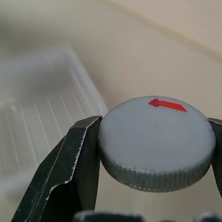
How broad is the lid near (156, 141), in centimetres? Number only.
4.5
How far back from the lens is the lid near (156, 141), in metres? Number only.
0.083
